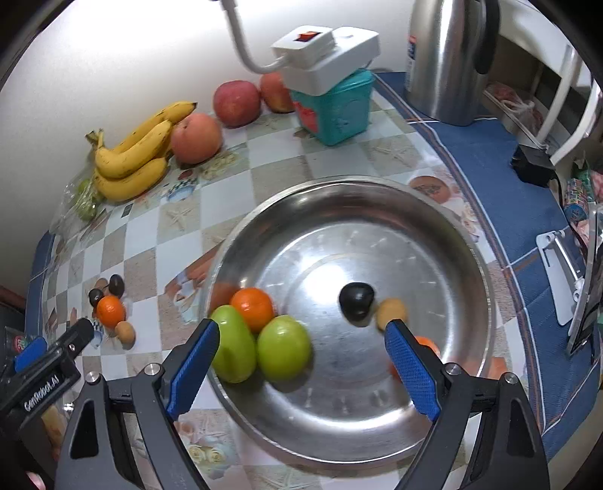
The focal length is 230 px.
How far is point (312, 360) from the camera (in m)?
0.17
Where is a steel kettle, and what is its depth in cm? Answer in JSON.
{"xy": [447, 97], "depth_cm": 21.4}
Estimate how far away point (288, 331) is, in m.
0.15
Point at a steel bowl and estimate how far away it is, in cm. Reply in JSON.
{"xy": [323, 235], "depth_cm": 20.8}
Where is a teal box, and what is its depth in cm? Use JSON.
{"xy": [334, 116], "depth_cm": 20.8}
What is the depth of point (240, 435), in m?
0.16
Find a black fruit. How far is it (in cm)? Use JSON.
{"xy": [357, 296], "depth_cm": 16.5}
